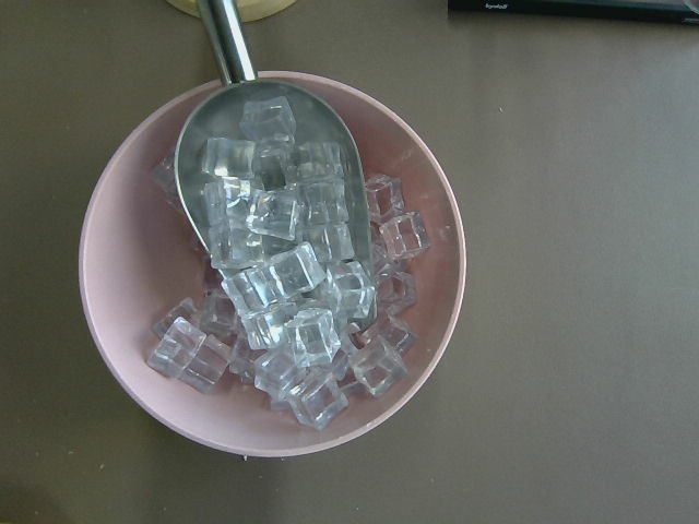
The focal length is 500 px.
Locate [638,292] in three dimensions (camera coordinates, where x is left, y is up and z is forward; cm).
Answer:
(-20.3, -2.2, 35.7)

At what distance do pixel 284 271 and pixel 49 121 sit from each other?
23.2cm

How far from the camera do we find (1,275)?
355 mm

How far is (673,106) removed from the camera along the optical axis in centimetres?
36.6

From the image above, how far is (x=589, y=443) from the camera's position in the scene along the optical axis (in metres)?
0.349

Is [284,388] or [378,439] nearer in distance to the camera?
[284,388]

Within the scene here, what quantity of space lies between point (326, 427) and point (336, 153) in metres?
0.146

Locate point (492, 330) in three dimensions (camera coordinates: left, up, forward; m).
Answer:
(-0.099, -0.049, 0.354)

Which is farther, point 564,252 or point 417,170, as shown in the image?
point 564,252

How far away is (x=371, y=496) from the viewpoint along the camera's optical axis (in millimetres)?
346

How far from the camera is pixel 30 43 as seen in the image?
0.367 metres

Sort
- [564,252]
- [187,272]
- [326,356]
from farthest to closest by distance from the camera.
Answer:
[564,252]
[187,272]
[326,356]

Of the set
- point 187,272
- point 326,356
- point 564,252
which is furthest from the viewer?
point 564,252

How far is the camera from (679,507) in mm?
346

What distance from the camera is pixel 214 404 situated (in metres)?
0.290

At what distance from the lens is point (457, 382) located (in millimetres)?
352

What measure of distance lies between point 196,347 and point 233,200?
0.289 feet

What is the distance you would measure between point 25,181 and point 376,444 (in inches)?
12.21

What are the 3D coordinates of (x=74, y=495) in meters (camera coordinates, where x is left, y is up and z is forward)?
(0.189, -0.161, 0.345)

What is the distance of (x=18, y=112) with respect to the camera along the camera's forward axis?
363mm

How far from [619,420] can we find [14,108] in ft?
1.587

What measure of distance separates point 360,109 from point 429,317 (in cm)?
12.2
